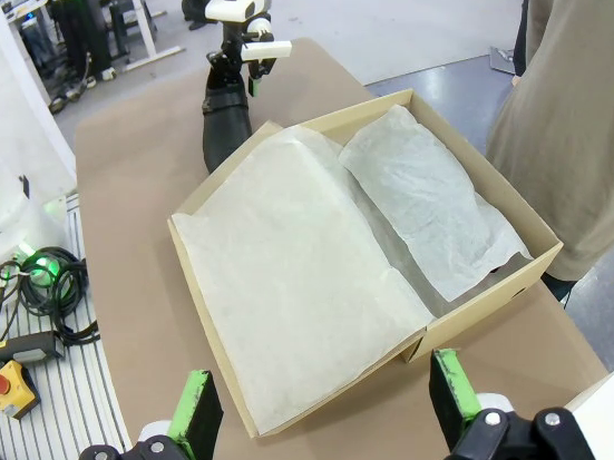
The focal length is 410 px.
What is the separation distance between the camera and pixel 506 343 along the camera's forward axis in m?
0.428

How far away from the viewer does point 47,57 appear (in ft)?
8.028

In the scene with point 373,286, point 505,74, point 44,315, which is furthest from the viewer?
point 505,74

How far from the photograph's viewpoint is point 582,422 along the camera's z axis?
0.259m

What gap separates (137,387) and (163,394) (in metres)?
0.044

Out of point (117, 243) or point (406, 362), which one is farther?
point (117, 243)

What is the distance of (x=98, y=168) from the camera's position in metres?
0.764

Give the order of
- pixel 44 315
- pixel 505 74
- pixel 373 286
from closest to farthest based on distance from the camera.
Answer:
pixel 373 286, pixel 44 315, pixel 505 74

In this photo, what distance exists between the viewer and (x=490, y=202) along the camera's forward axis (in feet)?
1.571

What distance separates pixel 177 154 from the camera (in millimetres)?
728

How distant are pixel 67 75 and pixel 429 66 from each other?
96.30 inches

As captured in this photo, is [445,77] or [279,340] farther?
[445,77]

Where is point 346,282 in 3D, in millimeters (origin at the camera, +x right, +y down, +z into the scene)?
(37, 50, 387)

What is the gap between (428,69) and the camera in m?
2.033

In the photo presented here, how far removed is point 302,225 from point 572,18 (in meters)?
0.393

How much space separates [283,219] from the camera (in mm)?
440

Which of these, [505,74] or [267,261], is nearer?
[267,261]

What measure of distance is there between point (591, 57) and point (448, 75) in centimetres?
181.2

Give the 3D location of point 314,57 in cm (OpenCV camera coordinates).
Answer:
(1.5, -37.2, 82.4)

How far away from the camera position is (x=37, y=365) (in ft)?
1.903

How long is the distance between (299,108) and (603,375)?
25.65 inches

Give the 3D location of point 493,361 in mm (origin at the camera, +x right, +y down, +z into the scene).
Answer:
(215, 152, 421)

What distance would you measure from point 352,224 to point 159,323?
319 mm
